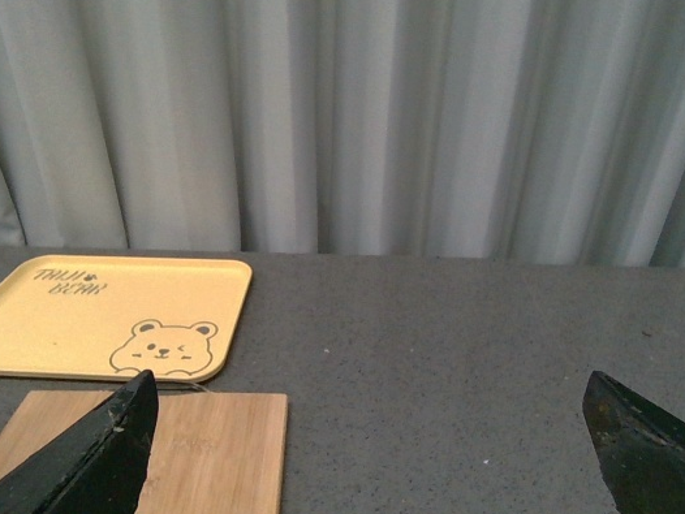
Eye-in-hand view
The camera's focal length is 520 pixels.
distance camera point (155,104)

24.4 inches

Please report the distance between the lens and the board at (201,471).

15.3 inches

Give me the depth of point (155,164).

26.1 inches

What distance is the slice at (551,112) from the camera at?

not in the image

